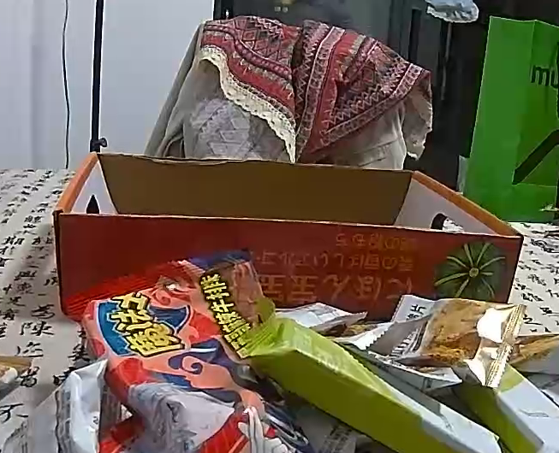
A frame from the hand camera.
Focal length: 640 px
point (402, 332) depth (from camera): 0.363m.
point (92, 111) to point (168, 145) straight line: 0.596m.
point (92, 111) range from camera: 1.902m.
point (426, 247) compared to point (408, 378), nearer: Point (408, 378).
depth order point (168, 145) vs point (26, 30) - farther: Point (26, 30).
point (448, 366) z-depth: 0.331m.
